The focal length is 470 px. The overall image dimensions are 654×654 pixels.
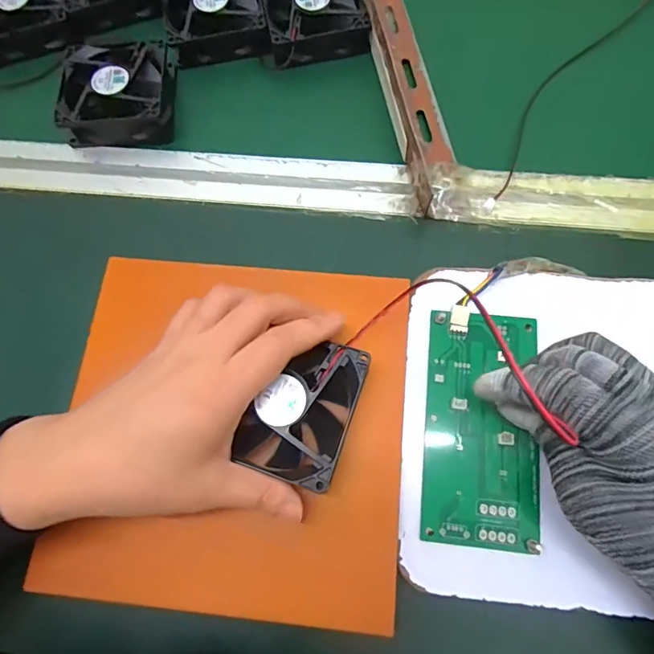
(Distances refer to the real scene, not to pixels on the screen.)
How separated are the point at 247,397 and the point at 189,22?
0.323 m

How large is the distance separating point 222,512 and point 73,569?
0.283 ft

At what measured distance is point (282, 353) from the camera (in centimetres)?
24.1

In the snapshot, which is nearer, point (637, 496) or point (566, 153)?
point (637, 496)

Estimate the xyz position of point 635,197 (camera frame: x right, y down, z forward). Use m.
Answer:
(0.220, -0.093, 0.334)

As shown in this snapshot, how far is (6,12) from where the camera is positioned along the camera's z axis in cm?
38.4

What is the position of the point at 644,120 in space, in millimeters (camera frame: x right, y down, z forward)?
(324, -211, 477)

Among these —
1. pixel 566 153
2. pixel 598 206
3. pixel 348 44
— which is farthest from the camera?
pixel 566 153

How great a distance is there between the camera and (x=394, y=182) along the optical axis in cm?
34.7

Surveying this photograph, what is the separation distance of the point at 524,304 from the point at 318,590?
21.0 cm

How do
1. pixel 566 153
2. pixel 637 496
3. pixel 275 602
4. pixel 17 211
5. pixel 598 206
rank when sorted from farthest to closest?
pixel 566 153
pixel 17 211
pixel 598 206
pixel 275 602
pixel 637 496

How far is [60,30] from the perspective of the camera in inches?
15.35

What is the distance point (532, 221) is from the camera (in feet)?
1.096

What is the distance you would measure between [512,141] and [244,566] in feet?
1.689

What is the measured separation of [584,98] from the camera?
0.494 meters

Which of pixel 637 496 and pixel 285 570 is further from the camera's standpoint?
pixel 285 570

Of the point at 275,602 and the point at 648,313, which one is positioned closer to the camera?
the point at 275,602

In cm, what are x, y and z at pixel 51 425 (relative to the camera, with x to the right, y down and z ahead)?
(-13.2, 4.7, 22.5)

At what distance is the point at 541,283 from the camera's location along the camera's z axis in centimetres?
30.2

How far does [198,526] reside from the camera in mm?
260

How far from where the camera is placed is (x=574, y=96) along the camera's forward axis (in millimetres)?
496

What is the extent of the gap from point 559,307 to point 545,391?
10.9cm

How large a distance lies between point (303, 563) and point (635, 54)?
54.6cm
